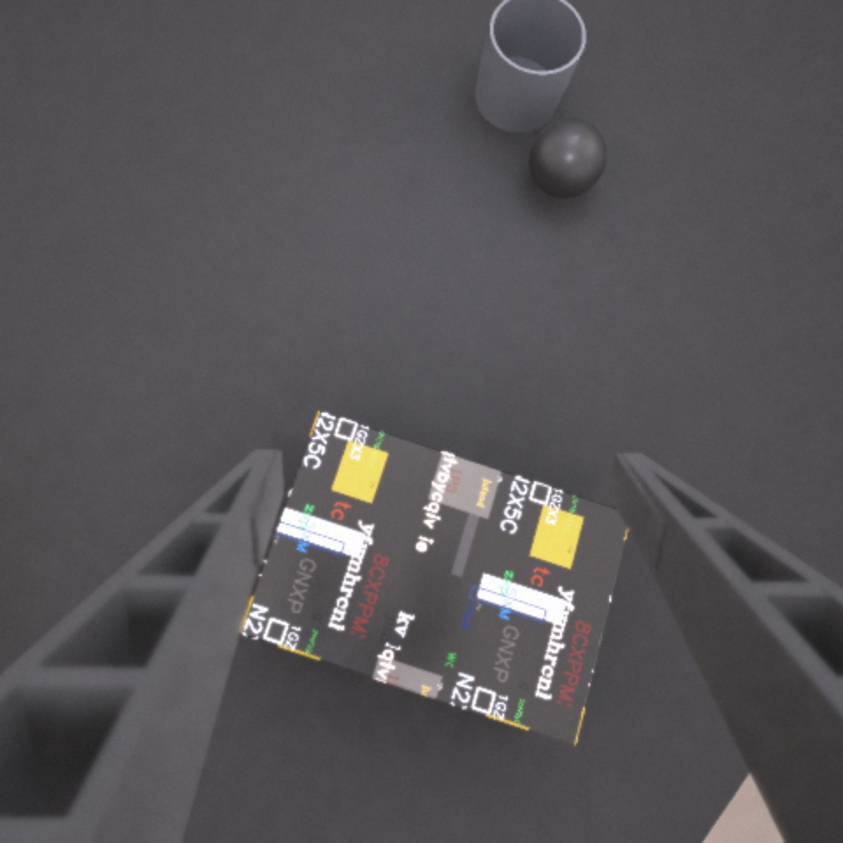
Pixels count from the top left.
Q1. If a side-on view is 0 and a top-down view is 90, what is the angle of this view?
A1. 76 deg

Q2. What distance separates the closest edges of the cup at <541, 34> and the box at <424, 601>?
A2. 20cm

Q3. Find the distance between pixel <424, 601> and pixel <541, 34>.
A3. 31cm

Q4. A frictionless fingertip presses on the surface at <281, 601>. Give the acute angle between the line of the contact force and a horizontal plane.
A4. 90 deg

